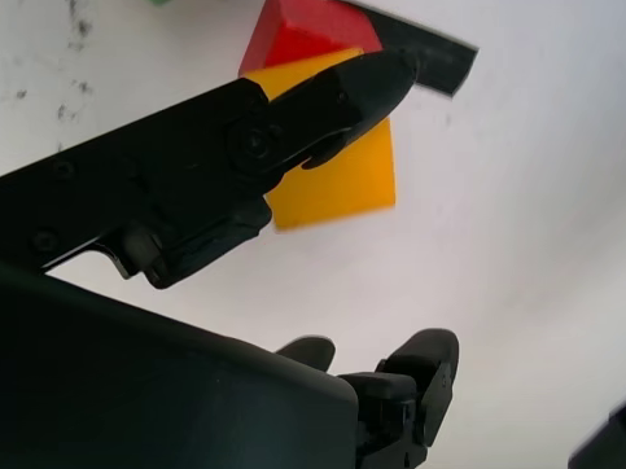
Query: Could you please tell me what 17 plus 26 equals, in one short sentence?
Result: 17 plus 26 equals 43.
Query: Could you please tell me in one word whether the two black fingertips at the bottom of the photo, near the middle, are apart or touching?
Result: Apart
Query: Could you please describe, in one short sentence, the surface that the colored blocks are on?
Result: The blocks are on a plain white surface with some dark marks on it.
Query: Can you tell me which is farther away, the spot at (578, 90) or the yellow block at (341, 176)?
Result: The spot at (578, 90)
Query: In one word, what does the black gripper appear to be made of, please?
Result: Plastic
